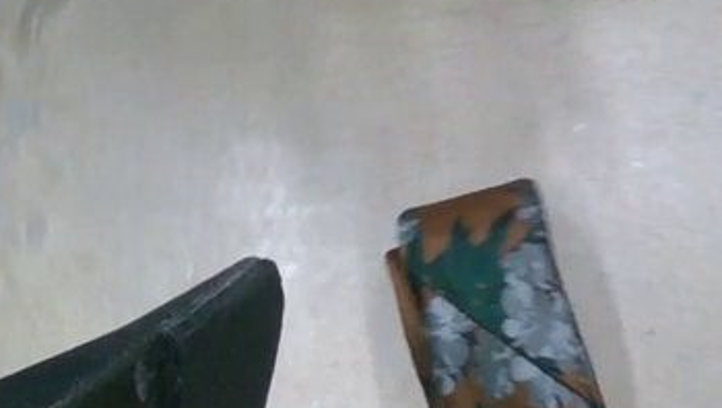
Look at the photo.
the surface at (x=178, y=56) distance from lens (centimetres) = 28.0
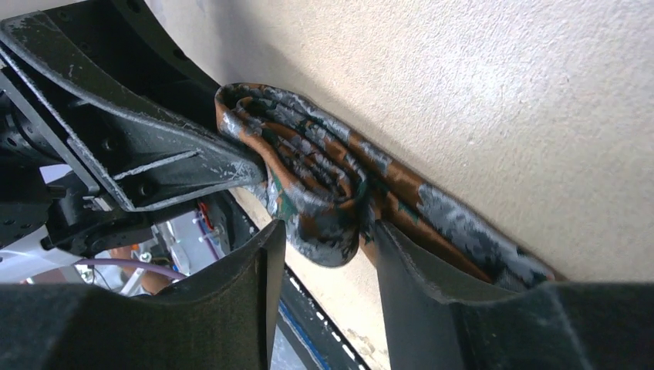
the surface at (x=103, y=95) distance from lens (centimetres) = 14.9
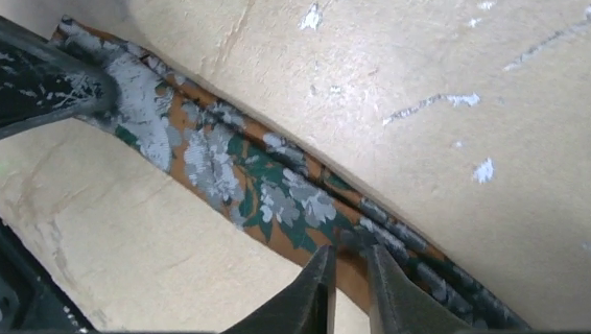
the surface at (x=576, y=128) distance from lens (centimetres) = 11.1
